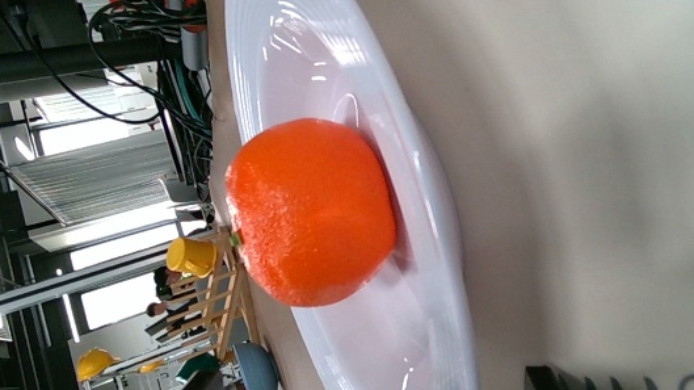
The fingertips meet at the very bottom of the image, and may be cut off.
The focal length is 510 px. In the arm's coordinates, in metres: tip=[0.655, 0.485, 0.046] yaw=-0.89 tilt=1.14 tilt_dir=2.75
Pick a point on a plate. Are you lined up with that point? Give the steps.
Plate: pixel (390, 348)
Spot straight below the gripper: (478, 329)
Offset right in the image ≈ -0.039 m
Offset up in the image ≈ -0.040 m
Image right, in the arm's axes = (cos(yaw), sin(yaw)) = (cos(-0.89), sin(-0.89)) = (0.629, -0.777)
Image up, in the arm's axes = (-sin(yaw), cos(yaw)) = (0.777, 0.629)
Move = offset right · image right + offset up · image up = -0.039 · (0.629, -0.777) + (-0.040) · (0.777, 0.629) = (-0.056, 0.005) m
Goal = tip + move = (0.655, 0.485) + (-0.056, 0.005) = (0.599, 0.490) m
Distance to move = √((-0.056)² + 0.005²) = 0.056 m
Lined up (within 0.02 m)? 0.056 ≥ 0.02, so no
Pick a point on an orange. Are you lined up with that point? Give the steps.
Orange: pixel (306, 181)
Spot straight below the gripper: (478, 329)
Offset right in the image ≈ -0.052 m
Offset up in the image ≈ 0.046 m
Image right, in the arm's axes = (cos(yaw), sin(yaw)) = (cos(-0.89), sin(-0.89)) = (0.629, -0.777)
Image up, in the arm's axes = (-sin(yaw), cos(yaw)) = (0.777, 0.629)
Move = offset right · image right + offset up · image up = -0.052 · (0.629, -0.777) + 0.046 · (0.777, 0.629) = (0.003, 0.069) m
Goal = tip + move = (0.655, 0.485) + (0.003, 0.069) = (0.658, 0.554) m
Distance to move = √(0.003² + 0.069²) = 0.069 m
Lined up (within 0.02 m)? 0.069 ≥ 0.02, so no
